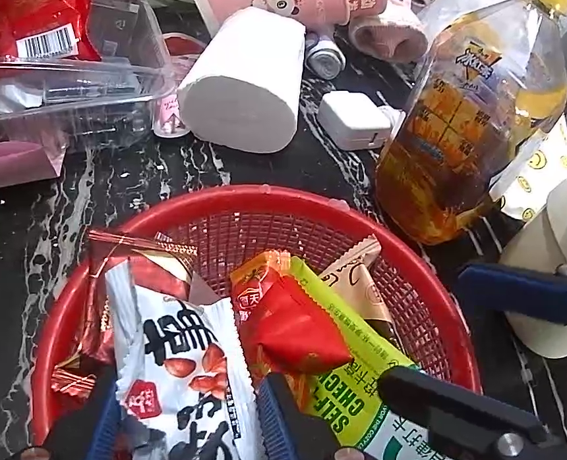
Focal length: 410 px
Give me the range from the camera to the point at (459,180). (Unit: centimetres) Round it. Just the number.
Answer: 22
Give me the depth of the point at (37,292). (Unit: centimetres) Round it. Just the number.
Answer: 19
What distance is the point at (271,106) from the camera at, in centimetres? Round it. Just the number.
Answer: 26
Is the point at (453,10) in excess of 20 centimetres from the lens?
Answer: yes
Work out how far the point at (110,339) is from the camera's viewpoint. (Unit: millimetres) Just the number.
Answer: 119
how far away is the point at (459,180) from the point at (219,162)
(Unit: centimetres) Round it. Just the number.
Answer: 16
